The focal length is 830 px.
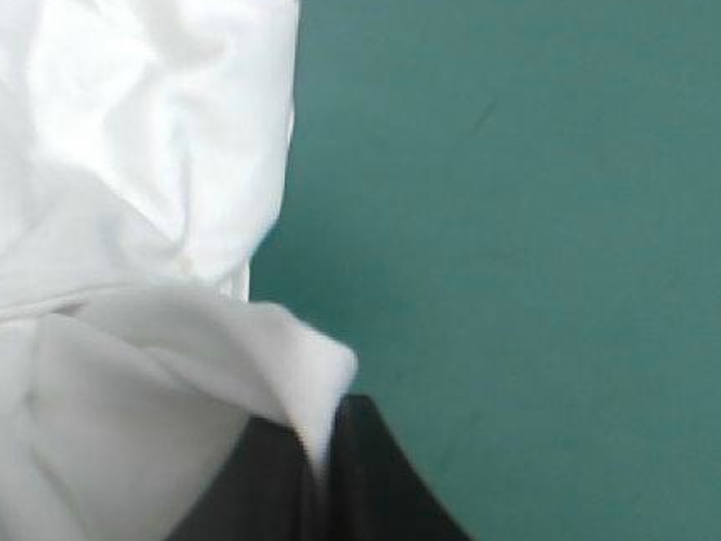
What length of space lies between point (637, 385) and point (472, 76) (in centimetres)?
12.4

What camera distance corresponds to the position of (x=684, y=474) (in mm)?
311

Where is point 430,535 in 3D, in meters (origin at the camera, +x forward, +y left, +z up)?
(0.084, -0.007, -0.026)

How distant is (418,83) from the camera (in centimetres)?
28.0

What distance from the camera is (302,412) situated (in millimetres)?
110

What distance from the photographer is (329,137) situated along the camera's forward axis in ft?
0.915

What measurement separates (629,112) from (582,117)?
17 millimetres

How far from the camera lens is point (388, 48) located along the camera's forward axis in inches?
10.90

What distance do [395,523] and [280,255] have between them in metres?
0.201

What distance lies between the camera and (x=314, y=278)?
0.285 m

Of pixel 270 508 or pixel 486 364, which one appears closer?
pixel 270 508

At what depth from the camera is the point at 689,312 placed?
0.998 ft

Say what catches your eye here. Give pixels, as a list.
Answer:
- T-shirt [73,209]

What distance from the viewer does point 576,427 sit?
303mm

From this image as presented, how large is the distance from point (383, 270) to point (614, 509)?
0.120 metres

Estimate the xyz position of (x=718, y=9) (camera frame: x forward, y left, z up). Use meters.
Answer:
(0.290, -0.121, 0.089)
